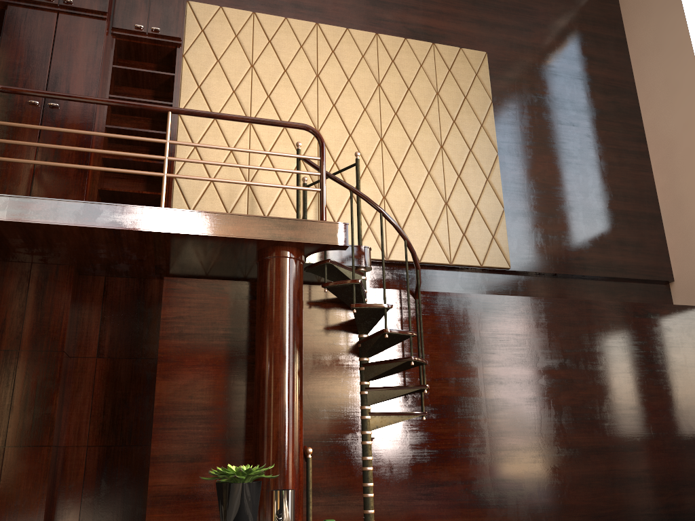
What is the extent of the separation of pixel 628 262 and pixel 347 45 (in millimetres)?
3480

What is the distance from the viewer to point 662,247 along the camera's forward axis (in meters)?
6.13

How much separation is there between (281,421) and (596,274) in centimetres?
364

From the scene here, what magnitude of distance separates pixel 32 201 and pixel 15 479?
1.74 meters

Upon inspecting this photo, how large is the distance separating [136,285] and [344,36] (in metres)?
3.10

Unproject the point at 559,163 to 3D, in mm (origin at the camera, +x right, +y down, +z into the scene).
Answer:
(2147, -979, 6094)

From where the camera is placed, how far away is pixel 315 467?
13.0 ft

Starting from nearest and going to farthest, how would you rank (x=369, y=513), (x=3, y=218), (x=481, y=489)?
(x=3, y=218)
(x=369, y=513)
(x=481, y=489)

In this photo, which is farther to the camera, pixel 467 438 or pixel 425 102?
pixel 425 102

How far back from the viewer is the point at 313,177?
207 inches

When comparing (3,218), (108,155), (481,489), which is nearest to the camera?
(3,218)

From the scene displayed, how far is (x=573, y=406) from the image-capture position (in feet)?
15.2

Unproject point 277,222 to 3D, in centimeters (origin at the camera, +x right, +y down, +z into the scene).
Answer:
(-46, -25, 390)

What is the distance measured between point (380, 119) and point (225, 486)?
4.30m

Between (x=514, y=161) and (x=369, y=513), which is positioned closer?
(x=369, y=513)

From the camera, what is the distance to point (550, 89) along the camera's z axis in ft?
20.9

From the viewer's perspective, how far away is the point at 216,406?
391 cm

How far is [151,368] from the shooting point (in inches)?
173

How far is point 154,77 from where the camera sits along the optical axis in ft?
16.2

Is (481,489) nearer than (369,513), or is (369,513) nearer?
(369,513)

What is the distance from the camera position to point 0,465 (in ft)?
12.3

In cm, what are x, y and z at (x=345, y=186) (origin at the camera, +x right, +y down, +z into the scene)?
(-2, -53, 425)

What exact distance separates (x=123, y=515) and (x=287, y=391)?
1521 mm
